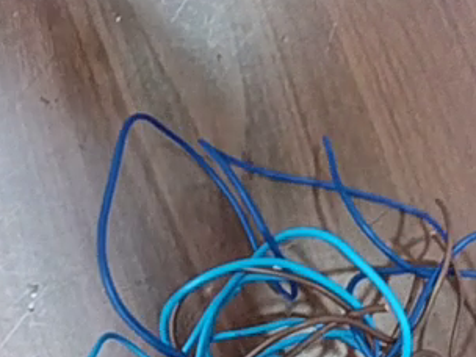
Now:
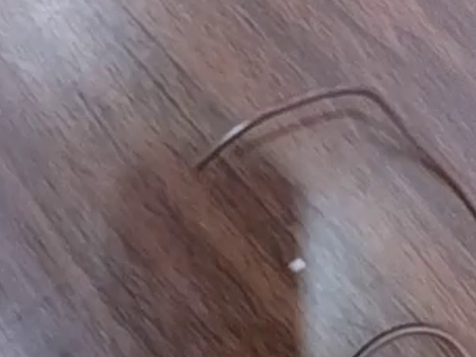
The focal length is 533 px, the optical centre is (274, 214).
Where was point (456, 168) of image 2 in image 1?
out of view
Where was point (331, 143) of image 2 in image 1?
out of view
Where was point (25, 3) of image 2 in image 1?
out of view
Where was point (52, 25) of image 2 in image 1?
out of view
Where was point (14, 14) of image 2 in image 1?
out of view
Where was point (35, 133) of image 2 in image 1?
out of view
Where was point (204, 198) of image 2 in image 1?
out of view
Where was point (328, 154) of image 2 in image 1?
out of view
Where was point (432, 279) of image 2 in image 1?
out of view
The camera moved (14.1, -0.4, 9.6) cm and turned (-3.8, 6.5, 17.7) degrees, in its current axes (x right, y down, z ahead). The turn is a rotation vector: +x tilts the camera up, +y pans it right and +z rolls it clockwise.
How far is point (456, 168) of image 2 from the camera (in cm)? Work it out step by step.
In image 1: out of view, so can't triangulate
Depth by eye ≈ 10.5 cm
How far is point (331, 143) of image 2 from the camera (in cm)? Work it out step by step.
In image 1: out of view, so can't triangulate
Depth by eye ≈ 10.3 cm
